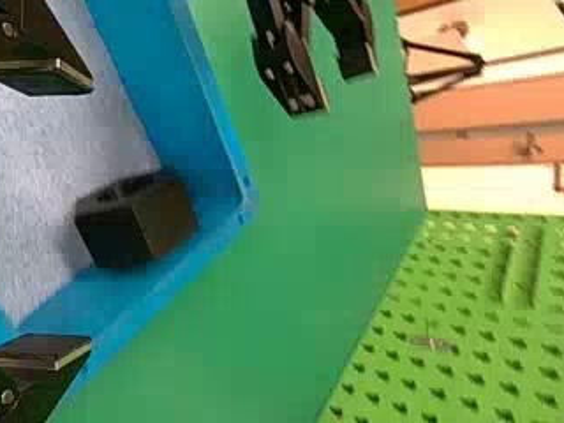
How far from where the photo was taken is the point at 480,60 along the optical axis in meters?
1.124

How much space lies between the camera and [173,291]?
29.5 centimetres

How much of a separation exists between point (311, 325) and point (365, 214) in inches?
10.60

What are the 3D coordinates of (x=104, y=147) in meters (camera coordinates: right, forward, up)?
(-0.158, 0.334, 0.057)

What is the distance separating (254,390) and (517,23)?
2.446 meters

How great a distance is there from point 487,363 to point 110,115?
714mm

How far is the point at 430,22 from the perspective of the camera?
235.0 cm

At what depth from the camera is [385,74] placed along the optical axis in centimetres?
85.5

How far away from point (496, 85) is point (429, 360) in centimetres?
152.2

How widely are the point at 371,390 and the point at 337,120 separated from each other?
1.625 ft

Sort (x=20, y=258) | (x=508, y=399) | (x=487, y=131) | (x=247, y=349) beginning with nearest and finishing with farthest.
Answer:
(x=20, y=258), (x=247, y=349), (x=508, y=399), (x=487, y=131)

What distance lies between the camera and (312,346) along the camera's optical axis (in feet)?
2.135

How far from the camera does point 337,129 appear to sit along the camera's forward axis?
2.259 feet

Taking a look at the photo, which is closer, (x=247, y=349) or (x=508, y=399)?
(x=247, y=349)

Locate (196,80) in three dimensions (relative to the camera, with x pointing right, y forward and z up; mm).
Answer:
(-68, 302, 105)

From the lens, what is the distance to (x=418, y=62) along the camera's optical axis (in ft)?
7.565

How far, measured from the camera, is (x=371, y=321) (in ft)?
2.741

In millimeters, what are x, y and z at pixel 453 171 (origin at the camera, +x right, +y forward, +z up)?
(653, 1469, 151)

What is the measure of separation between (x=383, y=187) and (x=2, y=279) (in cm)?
73.7

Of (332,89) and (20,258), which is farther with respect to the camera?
(332,89)

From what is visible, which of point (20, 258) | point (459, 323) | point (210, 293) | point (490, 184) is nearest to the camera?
point (20, 258)

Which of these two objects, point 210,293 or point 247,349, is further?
point 247,349

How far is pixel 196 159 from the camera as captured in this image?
13.91 inches
